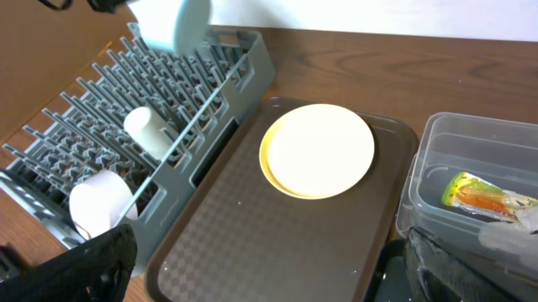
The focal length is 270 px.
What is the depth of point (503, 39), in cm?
48.6
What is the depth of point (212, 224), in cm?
43.8
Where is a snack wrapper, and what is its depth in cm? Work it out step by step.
Pixel: (472, 194)
Edge pixels: (485, 215), (495, 185)
Size in the image = sqrt((495 - 485)^2 + (215 - 185)^2) = 32 px
Physical size: about 3.8 cm
Depth = focal length * physical size / size in the image = 270 * 3.8 / 32 = 32.1 cm
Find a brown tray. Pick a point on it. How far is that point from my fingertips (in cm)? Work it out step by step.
Where the fingertips would meet: pixel (266, 249), depth: about 9.5 cm
Brown tray: pixel (261, 246), depth: about 39.6 cm
Forward = object depth - fingertip depth = 39.6 - 9.5 = 30.1 cm
Right of the fingertips: about -0.8 cm
Down from the fingertips: about 10.6 cm
Distance = sqrt(forward^2 + right^2 + down^2) = sqrt(30.1^2 + (-0.8)^2 + 10.6^2) = 31.9 cm
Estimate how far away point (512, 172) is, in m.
0.349
